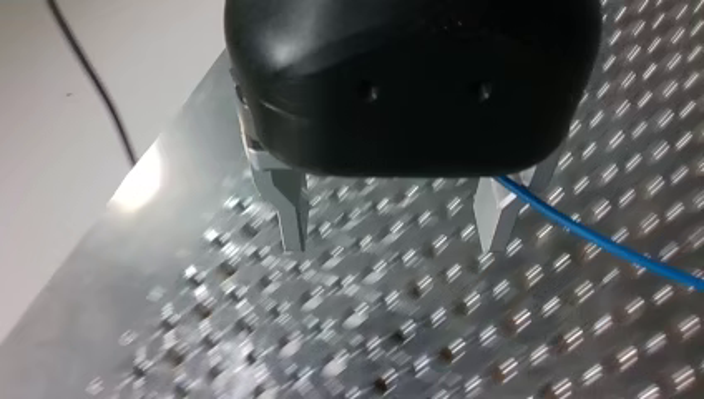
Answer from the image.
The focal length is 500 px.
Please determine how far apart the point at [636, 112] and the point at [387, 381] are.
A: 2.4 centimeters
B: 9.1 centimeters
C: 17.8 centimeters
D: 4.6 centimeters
C: 17.8 centimeters

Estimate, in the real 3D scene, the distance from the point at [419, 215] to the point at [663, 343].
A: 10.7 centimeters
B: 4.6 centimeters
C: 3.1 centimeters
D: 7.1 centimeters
A: 10.7 centimeters

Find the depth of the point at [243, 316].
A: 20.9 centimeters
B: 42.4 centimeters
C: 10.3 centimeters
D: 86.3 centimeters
A: 20.9 centimeters

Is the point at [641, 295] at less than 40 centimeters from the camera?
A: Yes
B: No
A: Yes

